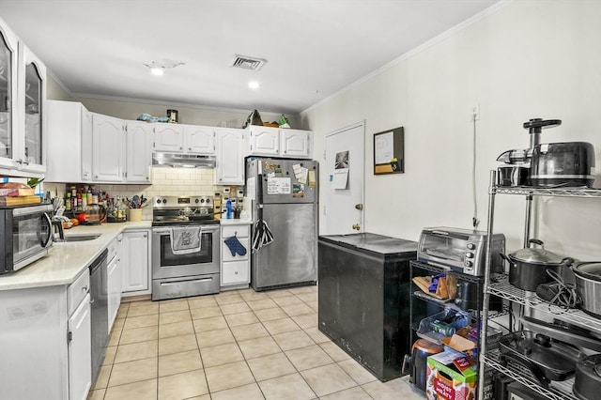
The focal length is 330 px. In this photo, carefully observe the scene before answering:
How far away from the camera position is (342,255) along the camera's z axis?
9.16ft

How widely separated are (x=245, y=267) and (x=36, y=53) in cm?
309

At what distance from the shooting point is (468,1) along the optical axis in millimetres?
2156

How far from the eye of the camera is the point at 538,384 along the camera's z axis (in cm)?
153

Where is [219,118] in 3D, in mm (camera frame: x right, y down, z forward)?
(-1194, -1194, 4922)

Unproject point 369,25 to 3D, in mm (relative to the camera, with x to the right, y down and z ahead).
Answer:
(514, -1298, 2496)

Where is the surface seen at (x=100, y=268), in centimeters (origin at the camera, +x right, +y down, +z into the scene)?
(-140, 48, 234)

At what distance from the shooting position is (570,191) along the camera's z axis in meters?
1.44

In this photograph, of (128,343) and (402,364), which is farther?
(128,343)

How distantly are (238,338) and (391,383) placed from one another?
1.37 metres

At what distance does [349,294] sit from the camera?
2684mm

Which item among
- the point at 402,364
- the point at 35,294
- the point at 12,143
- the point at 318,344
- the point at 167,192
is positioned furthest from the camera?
the point at 167,192

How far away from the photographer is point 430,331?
2250mm

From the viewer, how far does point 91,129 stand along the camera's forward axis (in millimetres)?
3781

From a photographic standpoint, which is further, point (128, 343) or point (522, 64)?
point (128, 343)

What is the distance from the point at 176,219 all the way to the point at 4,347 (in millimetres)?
2963

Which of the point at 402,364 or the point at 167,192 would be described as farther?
the point at 167,192

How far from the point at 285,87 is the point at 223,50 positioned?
1.14 metres

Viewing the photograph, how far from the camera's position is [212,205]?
15.9ft

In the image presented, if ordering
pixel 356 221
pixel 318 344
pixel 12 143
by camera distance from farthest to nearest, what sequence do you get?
pixel 356 221 → pixel 318 344 → pixel 12 143

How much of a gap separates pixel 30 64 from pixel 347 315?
2.86 metres

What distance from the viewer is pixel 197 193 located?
4.76 m

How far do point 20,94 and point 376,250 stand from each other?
2461 mm
